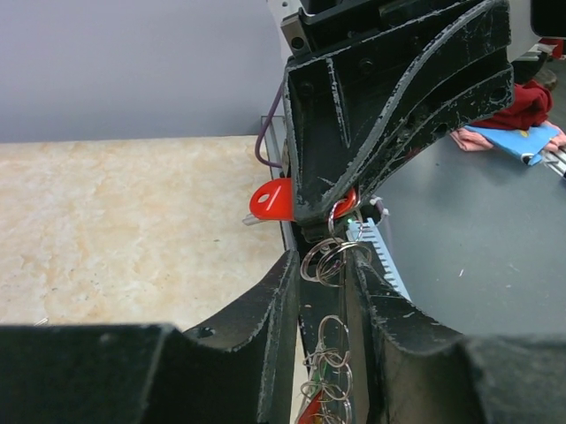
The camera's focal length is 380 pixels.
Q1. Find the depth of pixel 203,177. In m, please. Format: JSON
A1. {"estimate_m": 0.618}

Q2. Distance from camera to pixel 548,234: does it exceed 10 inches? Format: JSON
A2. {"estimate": true}

